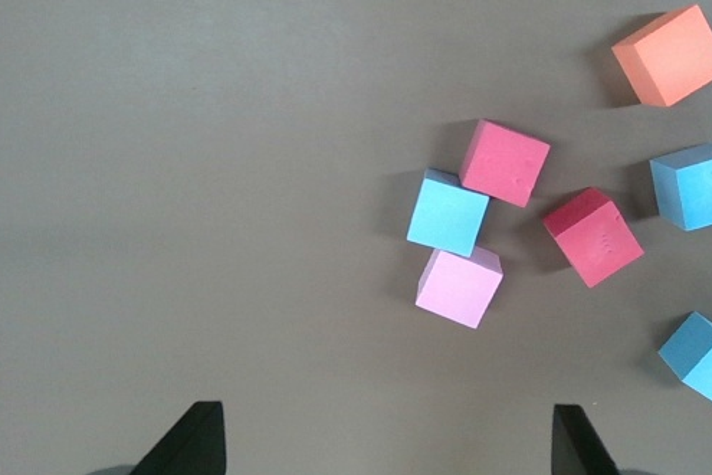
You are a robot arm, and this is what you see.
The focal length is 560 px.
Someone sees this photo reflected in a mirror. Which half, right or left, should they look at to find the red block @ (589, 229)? Left
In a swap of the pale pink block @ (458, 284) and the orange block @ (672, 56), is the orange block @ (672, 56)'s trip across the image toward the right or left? Left
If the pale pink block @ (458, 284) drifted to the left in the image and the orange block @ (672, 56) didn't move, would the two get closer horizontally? No
